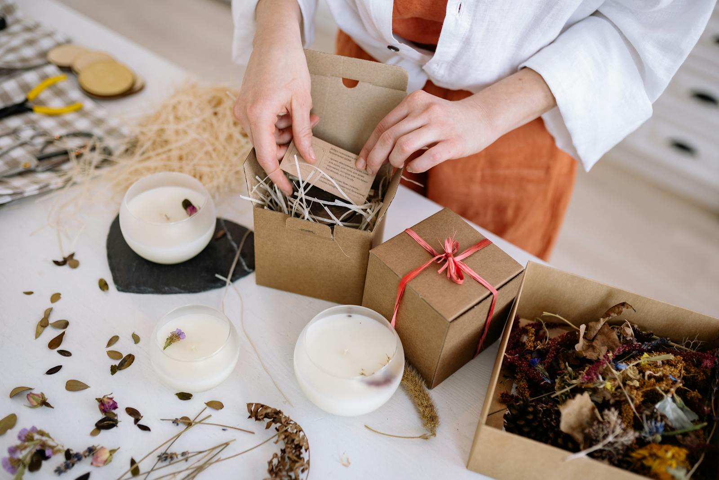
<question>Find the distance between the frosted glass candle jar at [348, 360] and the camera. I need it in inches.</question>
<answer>21.1</answer>
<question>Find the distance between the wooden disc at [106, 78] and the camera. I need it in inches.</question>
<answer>31.7</answer>
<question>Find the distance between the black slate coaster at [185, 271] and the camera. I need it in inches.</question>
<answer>24.8</answer>
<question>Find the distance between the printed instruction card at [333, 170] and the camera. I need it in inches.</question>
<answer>23.8</answer>
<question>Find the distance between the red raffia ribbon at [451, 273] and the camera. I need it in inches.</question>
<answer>21.1</answer>
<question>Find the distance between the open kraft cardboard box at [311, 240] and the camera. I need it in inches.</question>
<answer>22.8</answer>
